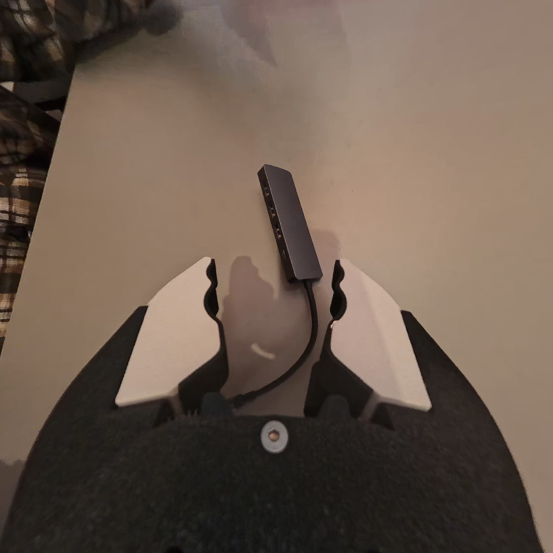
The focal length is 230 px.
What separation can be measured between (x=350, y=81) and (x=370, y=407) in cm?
28.0

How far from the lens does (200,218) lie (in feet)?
0.732

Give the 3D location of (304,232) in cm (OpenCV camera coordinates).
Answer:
(2.3, -3.7, 19.2)

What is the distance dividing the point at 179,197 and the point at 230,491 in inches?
9.43

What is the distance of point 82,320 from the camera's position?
22.3 centimetres

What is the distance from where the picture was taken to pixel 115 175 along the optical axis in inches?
9.71

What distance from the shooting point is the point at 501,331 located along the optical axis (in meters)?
0.170

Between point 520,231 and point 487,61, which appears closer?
point 520,231

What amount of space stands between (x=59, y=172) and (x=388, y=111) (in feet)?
1.145

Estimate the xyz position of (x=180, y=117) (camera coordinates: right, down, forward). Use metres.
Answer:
(-0.102, -0.170, 0.247)

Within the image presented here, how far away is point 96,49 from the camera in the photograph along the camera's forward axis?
11.13 inches

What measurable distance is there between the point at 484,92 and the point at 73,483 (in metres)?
0.337

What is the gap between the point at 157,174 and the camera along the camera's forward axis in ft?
0.784

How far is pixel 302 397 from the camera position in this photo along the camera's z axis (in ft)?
0.598

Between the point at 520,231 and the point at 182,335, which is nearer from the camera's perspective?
the point at 182,335

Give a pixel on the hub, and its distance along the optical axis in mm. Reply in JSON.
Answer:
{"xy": [289, 223], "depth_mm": 184}

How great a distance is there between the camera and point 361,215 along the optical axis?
0.201 m

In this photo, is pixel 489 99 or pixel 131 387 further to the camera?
pixel 489 99
